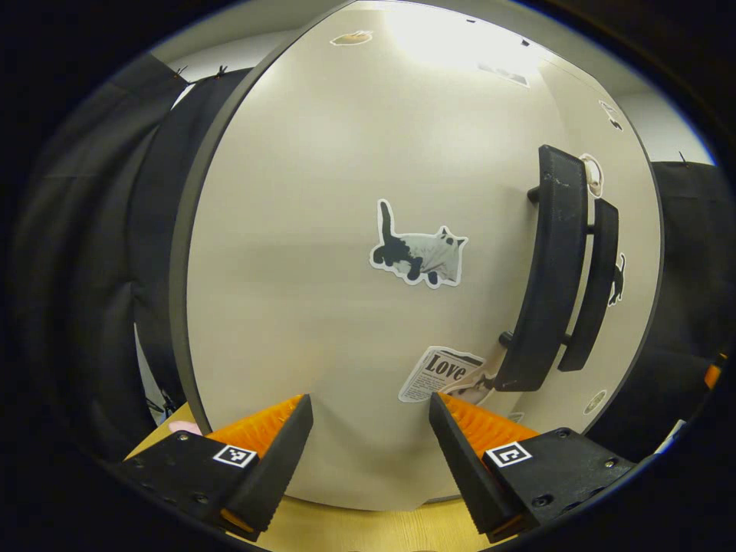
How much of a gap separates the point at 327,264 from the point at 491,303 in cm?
10.5

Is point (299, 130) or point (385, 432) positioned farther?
point (385, 432)

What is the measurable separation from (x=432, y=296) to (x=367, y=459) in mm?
177

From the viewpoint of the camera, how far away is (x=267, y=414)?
0.352ft

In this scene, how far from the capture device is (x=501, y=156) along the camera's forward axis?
128 millimetres

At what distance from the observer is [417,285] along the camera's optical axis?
0.140m

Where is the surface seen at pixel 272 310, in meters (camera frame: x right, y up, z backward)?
(-0.059, -0.024, -0.142)

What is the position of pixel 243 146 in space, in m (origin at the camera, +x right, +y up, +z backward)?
(-0.085, 0.100, -0.130)

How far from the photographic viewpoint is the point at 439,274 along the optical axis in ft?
0.455

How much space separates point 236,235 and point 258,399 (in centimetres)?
13.6

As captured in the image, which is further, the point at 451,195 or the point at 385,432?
the point at 385,432

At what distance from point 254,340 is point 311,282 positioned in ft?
0.201

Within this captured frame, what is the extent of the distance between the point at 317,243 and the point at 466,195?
0.311 feet

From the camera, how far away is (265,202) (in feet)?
0.441

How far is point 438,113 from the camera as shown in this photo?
125 millimetres

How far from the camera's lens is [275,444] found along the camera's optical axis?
7.8cm

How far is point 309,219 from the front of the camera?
13.5 cm

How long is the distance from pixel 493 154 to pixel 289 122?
13.7 cm

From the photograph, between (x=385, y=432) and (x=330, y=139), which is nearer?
(x=330, y=139)

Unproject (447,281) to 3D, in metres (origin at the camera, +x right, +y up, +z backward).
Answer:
(0.047, -0.004, -0.139)

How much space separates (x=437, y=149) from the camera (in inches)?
5.07
